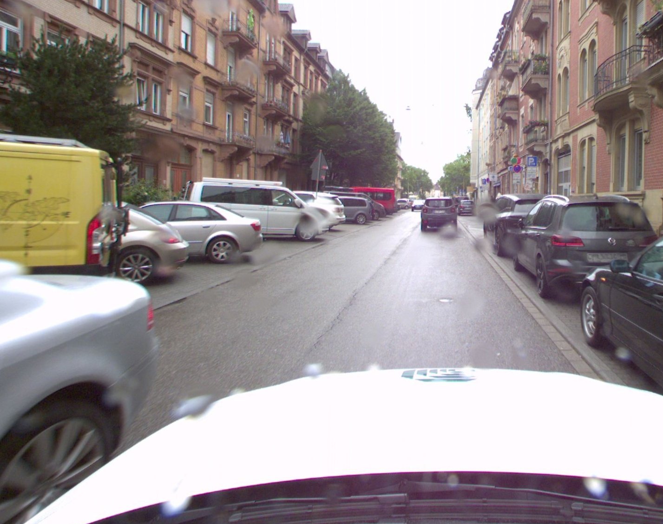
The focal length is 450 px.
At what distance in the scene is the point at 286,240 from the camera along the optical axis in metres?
17.0

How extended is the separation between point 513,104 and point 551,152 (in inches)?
443

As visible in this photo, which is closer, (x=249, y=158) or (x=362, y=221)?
(x=362, y=221)

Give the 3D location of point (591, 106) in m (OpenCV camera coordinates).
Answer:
(8.25, -4.83, 12.52)

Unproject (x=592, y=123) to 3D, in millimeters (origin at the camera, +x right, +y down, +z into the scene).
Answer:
(9473, -4902, 14394)

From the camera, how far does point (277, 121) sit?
3917 cm

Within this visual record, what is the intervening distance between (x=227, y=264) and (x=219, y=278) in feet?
6.57

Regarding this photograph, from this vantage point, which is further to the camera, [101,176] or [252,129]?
[252,129]

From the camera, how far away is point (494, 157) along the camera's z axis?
43.2 m

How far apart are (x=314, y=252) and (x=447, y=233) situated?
8047mm

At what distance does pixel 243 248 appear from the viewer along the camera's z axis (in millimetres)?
11646

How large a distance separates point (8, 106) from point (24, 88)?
3.21 ft

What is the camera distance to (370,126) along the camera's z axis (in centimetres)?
4155

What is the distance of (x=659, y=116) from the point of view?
9337 mm

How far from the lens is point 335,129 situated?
4378 centimetres

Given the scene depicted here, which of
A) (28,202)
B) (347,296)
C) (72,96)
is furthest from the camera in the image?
(72,96)

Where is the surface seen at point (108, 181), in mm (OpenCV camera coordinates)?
(-2547, -987, 5987)

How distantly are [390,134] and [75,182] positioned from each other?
43458 mm

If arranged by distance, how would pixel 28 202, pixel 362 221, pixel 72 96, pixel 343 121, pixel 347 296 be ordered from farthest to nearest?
pixel 343 121 → pixel 362 221 → pixel 72 96 → pixel 347 296 → pixel 28 202

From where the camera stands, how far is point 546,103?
69.9 feet

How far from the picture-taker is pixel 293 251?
1412 cm

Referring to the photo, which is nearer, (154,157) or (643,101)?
(643,101)

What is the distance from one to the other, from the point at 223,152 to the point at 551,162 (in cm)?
2073
